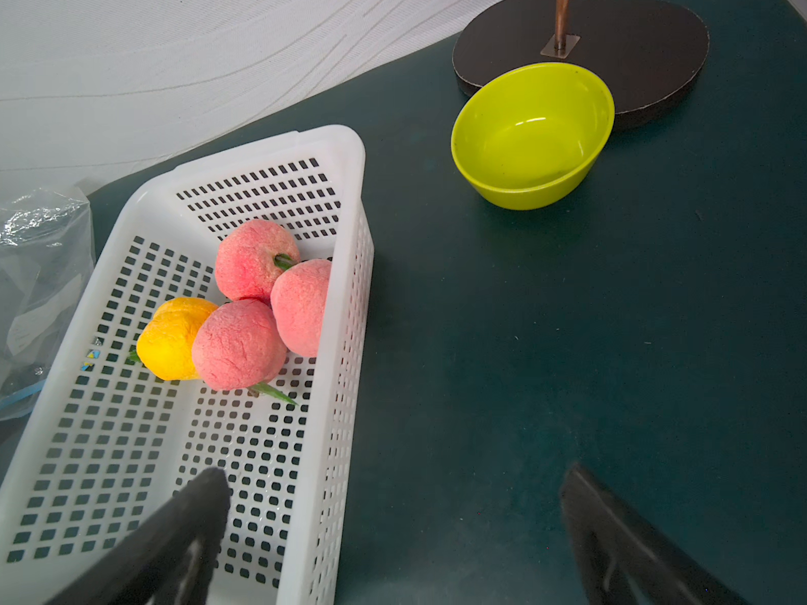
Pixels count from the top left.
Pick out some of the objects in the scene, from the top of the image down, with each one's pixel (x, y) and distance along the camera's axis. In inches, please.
- yellow-green bowl: [528, 137]; 12.1 in
- pink peach: [245, 267]; 11.9 in
- pink peach: [298, 296]; 10.2 in
- yellow fruit: [164, 345]; 11.5 in
- pink peach: [240, 345]; 10.7 in

